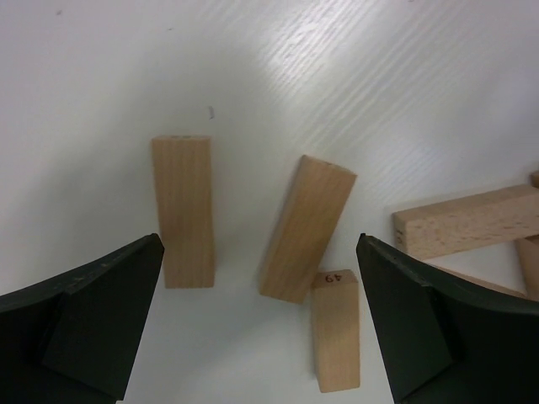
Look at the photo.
Compared with the jaws, the light-tan wooden block near <182, 162> is off to the left.
In the gripper's forward direction, the gap from the tips to the light-tan wooden block near <182, 162> measures 2.5 cm.
